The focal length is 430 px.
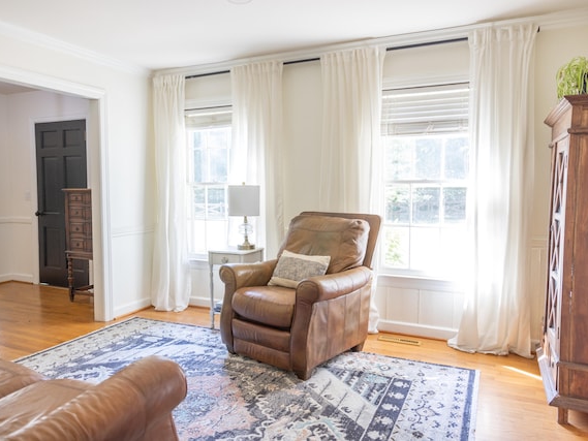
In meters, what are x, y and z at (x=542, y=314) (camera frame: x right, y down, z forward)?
(1.84, 0.70, 3.20)

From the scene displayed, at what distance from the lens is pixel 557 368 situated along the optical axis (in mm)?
2262

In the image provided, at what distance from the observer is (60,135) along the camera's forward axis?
539 cm

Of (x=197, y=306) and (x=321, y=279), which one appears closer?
(x=321, y=279)

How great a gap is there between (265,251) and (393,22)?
2210mm

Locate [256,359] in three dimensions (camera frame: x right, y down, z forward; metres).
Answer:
(-0.26, 0.96, 2.97)

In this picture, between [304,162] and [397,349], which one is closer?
[397,349]

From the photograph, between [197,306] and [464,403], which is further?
[197,306]

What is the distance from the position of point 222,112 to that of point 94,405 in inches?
140

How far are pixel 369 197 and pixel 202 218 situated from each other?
189cm

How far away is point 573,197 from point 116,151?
3.72 m

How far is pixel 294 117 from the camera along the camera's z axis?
3986 mm

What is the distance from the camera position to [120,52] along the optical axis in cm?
388

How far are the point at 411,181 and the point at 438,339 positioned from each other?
1324 millimetres

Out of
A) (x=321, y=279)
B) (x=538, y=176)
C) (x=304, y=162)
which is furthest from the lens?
(x=304, y=162)

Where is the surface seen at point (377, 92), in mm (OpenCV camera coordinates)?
(691, -1059, 3560)

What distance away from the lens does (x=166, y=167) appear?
4.42 meters

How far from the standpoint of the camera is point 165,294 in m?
4.44

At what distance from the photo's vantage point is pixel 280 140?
396 cm

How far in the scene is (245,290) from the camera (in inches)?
120

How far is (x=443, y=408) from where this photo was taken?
7.88 feet

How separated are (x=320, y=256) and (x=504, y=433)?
1.58 meters

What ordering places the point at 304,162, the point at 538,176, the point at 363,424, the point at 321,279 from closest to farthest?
1. the point at 363,424
2. the point at 321,279
3. the point at 538,176
4. the point at 304,162
